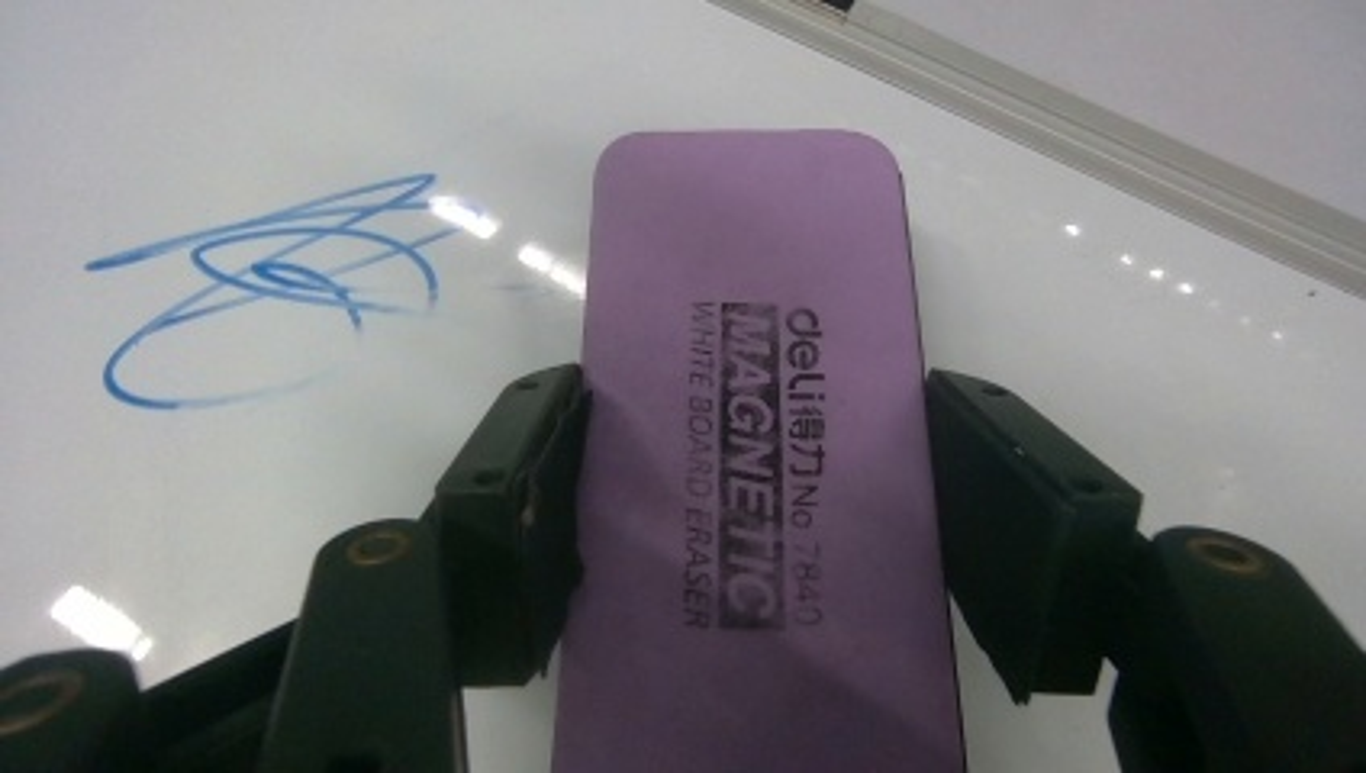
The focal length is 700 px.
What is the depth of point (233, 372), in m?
0.129
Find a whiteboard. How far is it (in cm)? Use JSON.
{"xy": [198, 117], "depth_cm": 14.8}
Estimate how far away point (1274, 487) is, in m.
0.127
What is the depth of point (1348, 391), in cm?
13.4
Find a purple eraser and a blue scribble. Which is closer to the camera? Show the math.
Purple eraser: at (755, 655), depth ≈ 8.0 cm
Blue scribble: at (288, 281), depth ≈ 13.5 cm
Depths: 8.0 < 13.5
Closer: purple eraser
